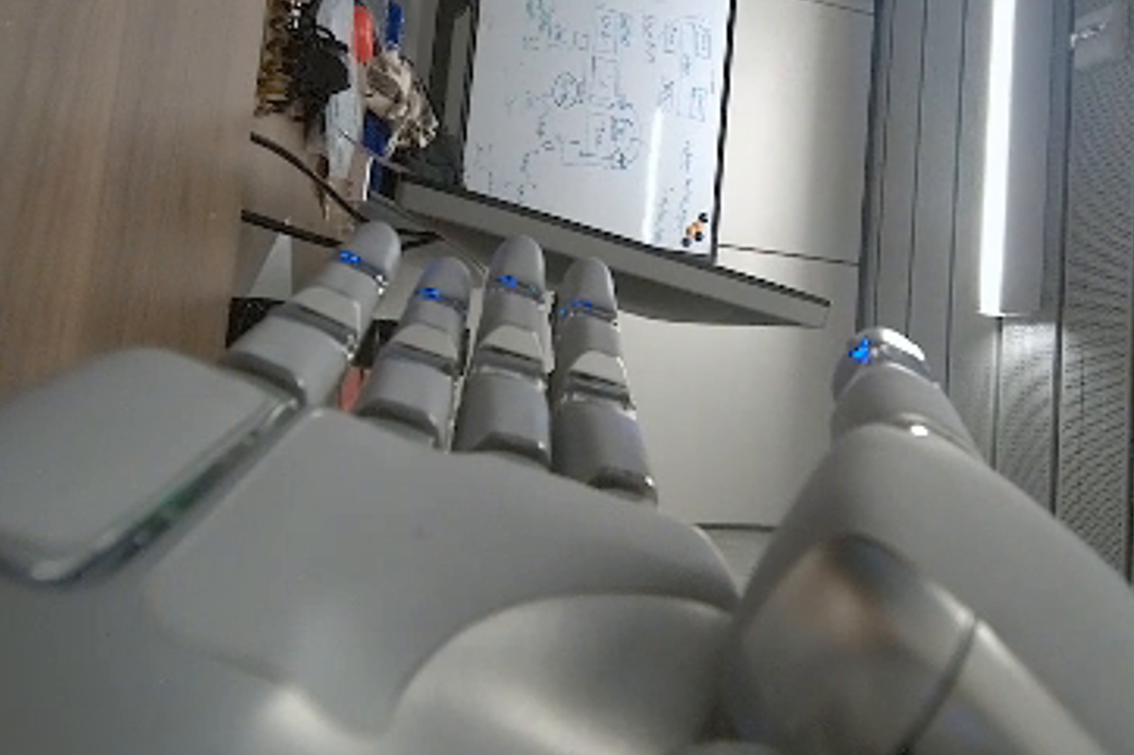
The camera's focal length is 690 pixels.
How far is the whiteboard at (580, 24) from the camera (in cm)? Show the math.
Physical size: about 74.7 cm
Edges: (479, 14), (729, 40)
Size in the image = sqrt((729 - 479)^2 + (40 - 14)^2) = 251 px
Distance = focal length * physical size / size in the image = 690 * 74.7 / 251 = 205.4 cm
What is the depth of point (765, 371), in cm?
237.8
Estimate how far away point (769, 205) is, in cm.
239.3
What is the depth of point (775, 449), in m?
2.38
